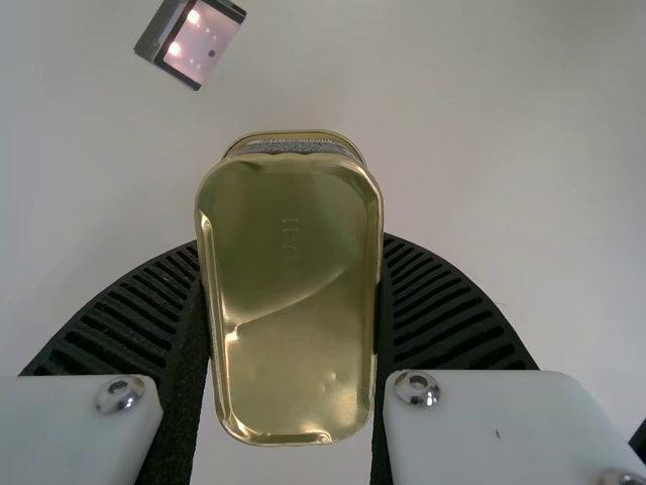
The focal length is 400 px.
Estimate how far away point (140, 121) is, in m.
0.252
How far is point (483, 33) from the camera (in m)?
0.242
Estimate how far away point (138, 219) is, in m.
0.253
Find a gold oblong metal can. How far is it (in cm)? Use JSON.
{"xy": [290, 204], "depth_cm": 9.9}
